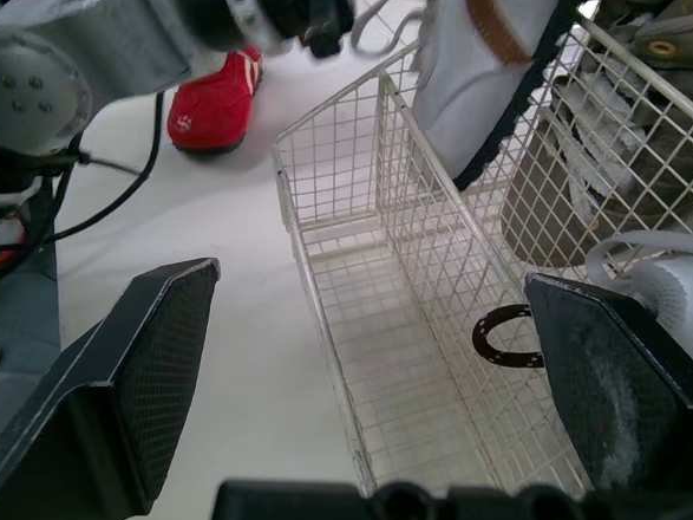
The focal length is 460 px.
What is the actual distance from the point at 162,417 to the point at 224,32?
0.561 feet

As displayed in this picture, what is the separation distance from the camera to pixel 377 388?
0.27 meters

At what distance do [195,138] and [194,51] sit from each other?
0.20 metres

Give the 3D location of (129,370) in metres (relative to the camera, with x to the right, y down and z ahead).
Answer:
(-0.029, 0.015, 0.062)

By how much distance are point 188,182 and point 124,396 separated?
0.36 meters

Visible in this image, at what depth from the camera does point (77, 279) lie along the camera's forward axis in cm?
33.3

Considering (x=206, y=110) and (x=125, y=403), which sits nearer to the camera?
(x=125, y=403)

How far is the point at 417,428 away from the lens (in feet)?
0.83

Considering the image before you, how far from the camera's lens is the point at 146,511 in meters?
0.07

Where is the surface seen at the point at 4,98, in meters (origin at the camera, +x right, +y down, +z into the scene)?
(-0.137, -0.064, 0.181)

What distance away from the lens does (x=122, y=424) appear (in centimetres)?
6.0

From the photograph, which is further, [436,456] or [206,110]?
[206,110]

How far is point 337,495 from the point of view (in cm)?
4.8

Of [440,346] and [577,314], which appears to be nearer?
[577,314]

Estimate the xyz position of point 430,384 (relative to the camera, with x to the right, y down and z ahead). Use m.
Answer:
(0.049, 0.073, 0.269)

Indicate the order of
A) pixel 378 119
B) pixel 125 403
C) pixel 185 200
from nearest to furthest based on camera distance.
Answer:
pixel 125 403
pixel 378 119
pixel 185 200

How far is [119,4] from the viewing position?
0.17 metres

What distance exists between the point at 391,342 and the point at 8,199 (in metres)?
0.22

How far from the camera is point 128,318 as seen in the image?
69 millimetres

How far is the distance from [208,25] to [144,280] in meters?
0.15

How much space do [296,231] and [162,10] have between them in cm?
11.8

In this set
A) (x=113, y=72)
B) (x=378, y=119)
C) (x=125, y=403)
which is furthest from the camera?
(x=378, y=119)

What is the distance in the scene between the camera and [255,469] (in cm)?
24.6
